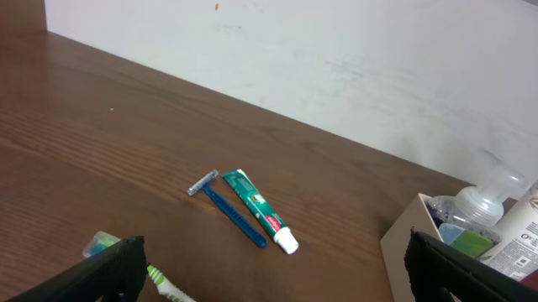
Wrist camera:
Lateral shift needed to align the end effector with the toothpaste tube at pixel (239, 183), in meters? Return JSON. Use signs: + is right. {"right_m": -0.042}
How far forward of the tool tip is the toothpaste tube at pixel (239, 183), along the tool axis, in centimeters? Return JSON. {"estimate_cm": 23.5}
